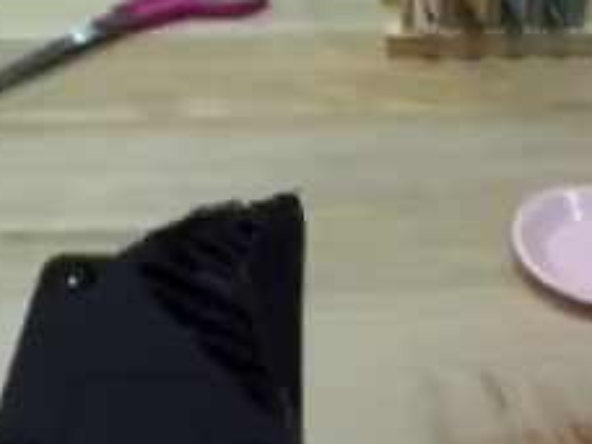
Find out if the spot at (453,105) is farther than 100 cm from the camera
(yes/no)

no

If I'm looking through this camera, how far away is the spot at (515,305)? Report lengths in cm. Roughly is fine.

In camera coordinates, the spot at (515,305) has a depth of 41 cm.

Please determine whether the spot at (492,325) is closer to the camera than the spot at (138,97). (yes/no)

yes

From where this photo was taken, how far away is the spot at (437,263)? Report lengths in cm. Roughly is fine.

The distance from the camera to the spot at (437,263) comes out to 43 cm.

How far back from the lens is the spot at (424,289)? Report lengths in cm. Roughly is fine.

The distance from the camera to the spot at (424,289) is 41 cm.

Compute the norm of the vector from the spot at (138,97) to the spot at (453,105). Report lengths in cm. Roughly is fine.

The actual distance between the spot at (138,97) and the spot at (453,105) is close to 18 cm.

distance camera the spot at (512,338)
Report lengths in cm. Roughly is fine.

Looking through the camera, the spot at (512,338) is about 39 cm away.

